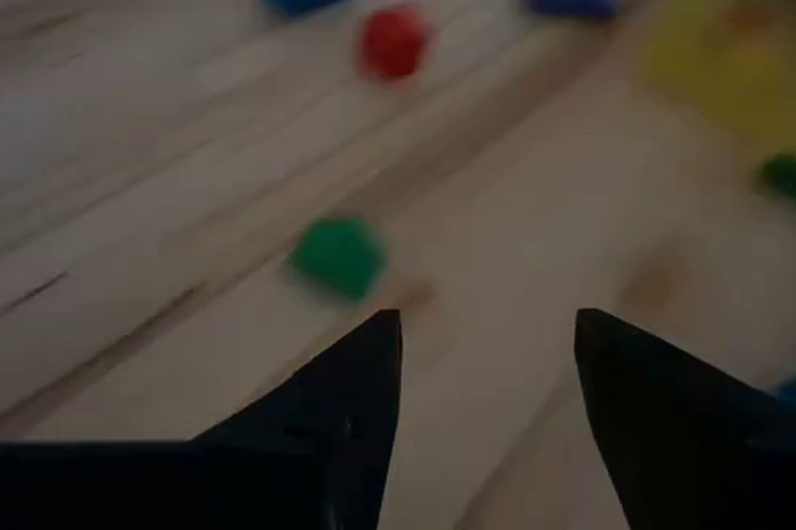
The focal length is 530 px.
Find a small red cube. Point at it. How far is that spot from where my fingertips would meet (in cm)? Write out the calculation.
Where the fingertips would meet: pixel (492, 334), depth ≈ 11.0 cm
Small red cube: pixel (395, 39), depth ≈ 30.1 cm
Ahead = object depth − fingertip depth = 30.1 − 11.0 = 19.1 cm
Right of the fingertips ≈ -3.8 cm
Down from the fingertips ≈ -13.5 cm
Distance = √(ahead² + right² + down²) = √(19.1² + (-3.8)² + (-13.5)²) = 23.7 cm
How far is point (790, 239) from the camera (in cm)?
33.5
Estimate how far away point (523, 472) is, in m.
0.223
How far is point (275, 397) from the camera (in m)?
0.068
